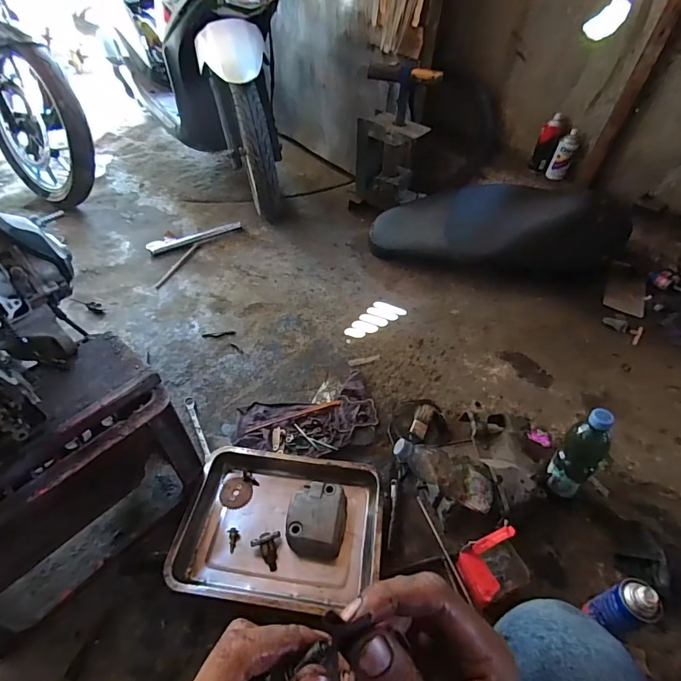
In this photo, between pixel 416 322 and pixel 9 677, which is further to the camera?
pixel 416 322

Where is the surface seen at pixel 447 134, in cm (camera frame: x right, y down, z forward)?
(40.7, -78.4, 157.6)

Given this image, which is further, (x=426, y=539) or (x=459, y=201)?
(x=459, y=201)

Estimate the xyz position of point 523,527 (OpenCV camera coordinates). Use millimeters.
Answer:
(331, 338, 748)

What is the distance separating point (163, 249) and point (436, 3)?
3.733 feet

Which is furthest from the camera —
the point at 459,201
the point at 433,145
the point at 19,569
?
the point at 433,145

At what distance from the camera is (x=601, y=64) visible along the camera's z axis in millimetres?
1227

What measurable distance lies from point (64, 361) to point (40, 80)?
3.953 feet

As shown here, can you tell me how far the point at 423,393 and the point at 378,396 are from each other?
106 millimetres

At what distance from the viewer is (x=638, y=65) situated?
114.3cm

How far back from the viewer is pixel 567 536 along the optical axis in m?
0.747

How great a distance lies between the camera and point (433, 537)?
755mm

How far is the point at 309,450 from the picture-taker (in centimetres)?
88.2

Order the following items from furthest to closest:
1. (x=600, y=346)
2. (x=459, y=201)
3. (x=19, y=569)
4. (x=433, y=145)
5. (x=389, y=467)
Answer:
(x=433, y=145)
(x=459, y=201)
(x=600, y=346)
(x=389, y=467)
(x=19, y=569)

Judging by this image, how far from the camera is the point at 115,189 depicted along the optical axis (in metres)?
1.713

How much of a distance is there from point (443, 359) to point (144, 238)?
113.5cm

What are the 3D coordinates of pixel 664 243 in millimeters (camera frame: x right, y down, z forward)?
(1018, -306, 1300)

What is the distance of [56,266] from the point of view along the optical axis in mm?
718

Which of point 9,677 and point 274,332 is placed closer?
point 9,677

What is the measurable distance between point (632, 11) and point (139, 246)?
64.82 inches

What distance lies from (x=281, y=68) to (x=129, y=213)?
0.918 meters

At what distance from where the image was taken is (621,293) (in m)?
1.248

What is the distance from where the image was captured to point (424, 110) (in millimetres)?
1558
